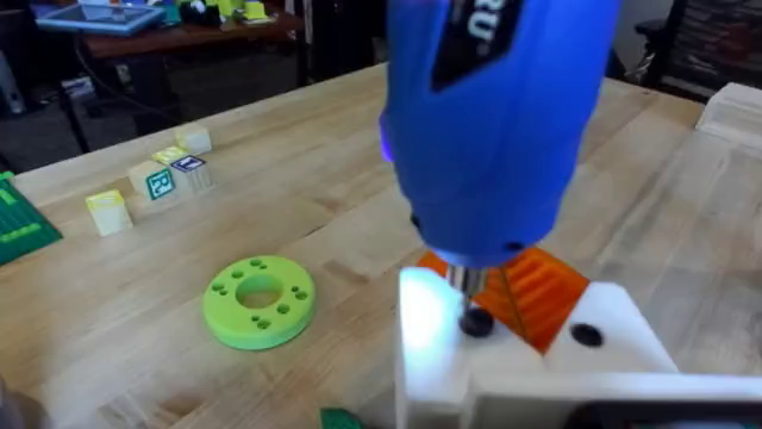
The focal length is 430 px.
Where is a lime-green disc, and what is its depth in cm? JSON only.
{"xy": [250, 328], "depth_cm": 33.3}
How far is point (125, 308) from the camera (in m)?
0.37
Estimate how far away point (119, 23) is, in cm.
128.3
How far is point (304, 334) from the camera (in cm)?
35.3
